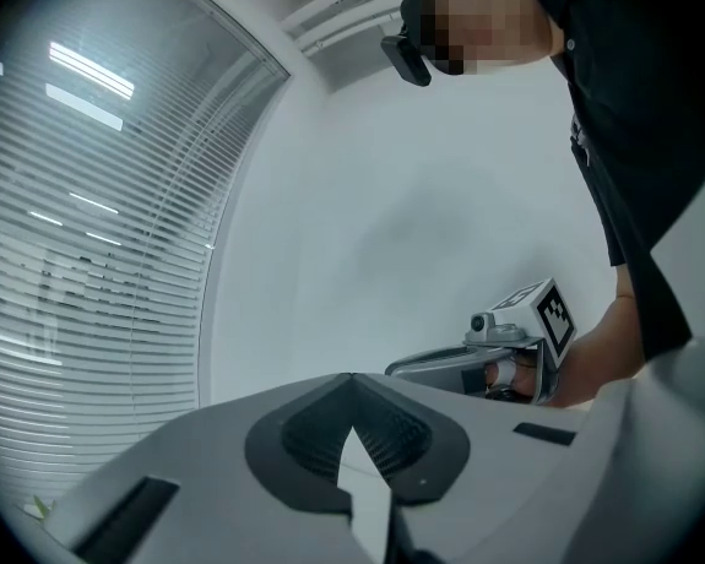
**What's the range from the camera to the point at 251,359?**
It's roughly 47.1 centimetres from the lens.

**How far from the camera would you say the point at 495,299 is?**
37.5 centimetres.

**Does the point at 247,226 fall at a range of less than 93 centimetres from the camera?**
Yes.

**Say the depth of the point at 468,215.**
Close to 44.1 centimetres.

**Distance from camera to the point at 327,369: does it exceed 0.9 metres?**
No.

